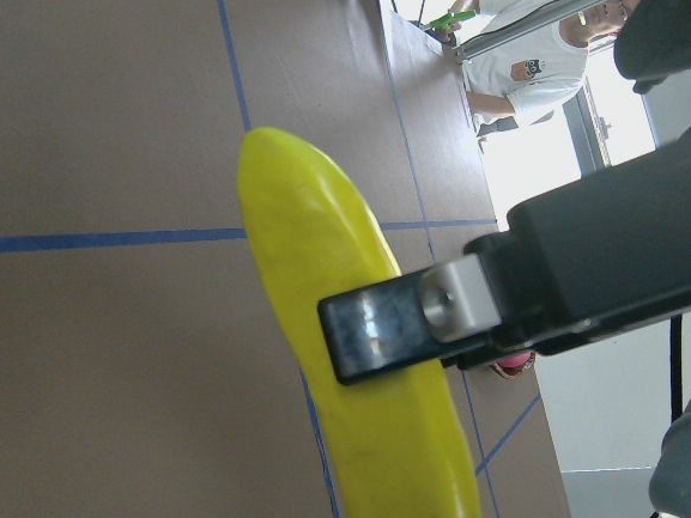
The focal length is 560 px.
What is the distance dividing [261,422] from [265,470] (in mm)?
41

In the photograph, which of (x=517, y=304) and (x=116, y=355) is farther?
(x=116, y=355)

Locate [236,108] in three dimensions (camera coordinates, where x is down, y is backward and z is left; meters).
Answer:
(-0.156, -0.578, 0.113)

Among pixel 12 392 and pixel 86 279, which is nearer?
pixel 12 392

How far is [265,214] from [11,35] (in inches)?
13.43

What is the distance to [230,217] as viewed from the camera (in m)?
0.534

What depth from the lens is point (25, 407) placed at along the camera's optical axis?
34.2cm

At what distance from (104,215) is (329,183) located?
31.1 centimetres

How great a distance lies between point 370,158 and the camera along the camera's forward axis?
2.649 feet

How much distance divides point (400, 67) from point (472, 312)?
92.1 centimetres

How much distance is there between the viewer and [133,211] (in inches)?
17.41

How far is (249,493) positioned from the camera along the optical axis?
0.475 metres

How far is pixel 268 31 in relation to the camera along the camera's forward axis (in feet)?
2.167

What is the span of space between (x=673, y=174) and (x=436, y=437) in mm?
89

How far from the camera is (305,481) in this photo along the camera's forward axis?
537mm

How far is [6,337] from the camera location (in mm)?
342

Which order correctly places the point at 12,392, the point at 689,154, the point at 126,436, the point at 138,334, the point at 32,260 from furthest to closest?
1. the point at 138,334
2. the point at 126,436
3. the point at 32,260
4. the point at 12,392
5. the point at 689,154

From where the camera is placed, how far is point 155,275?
445 mm

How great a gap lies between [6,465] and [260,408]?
0.220 meters

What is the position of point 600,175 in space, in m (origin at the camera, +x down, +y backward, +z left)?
(-0.019, -0.128, -0.059)

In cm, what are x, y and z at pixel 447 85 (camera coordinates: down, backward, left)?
(-36.8, -117.7, -21.5)

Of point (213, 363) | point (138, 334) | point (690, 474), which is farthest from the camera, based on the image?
point (213, 363)

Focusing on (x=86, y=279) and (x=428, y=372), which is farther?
(x=86, y=279)
